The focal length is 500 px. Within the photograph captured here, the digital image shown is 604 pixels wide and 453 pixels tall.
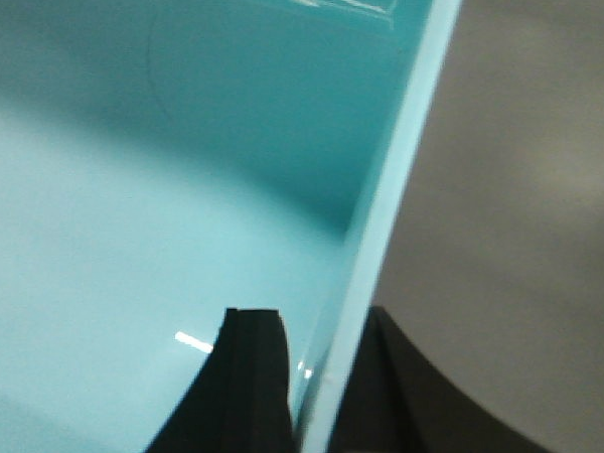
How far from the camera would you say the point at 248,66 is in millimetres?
187

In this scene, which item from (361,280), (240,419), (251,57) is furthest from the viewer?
(251,57)

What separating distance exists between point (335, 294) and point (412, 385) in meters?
0.12

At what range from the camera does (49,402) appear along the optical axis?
0.20 m

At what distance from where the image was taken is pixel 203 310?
20.5 cm

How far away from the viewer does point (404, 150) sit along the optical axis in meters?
0.10

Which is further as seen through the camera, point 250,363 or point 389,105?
point 389,105

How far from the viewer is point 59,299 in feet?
0.65

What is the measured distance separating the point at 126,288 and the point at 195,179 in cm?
5.1

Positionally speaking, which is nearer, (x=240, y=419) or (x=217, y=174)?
(x=240, y=419)

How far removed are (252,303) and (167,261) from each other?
38 mm

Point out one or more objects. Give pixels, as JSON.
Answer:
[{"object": "blue bin", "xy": [131, 183]}]

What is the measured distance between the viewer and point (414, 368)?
0.09 m

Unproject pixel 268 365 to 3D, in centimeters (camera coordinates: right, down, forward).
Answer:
(-0.6, 2.5, 9.0)

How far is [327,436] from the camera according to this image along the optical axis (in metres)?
0.08

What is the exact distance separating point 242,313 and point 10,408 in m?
0.14

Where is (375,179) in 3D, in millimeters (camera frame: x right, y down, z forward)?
(16, -10, 111)

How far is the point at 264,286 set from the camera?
20.4 centimetres
